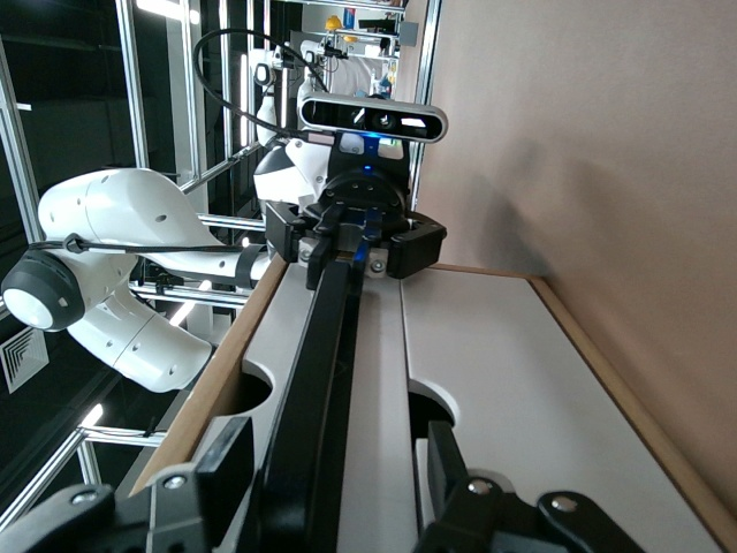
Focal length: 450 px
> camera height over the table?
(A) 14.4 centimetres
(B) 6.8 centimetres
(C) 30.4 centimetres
(A)
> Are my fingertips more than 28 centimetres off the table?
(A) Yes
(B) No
(B)
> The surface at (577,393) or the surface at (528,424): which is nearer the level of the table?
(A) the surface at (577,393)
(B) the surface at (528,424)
(A)
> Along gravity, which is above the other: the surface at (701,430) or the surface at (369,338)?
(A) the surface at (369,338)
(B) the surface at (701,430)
(A)
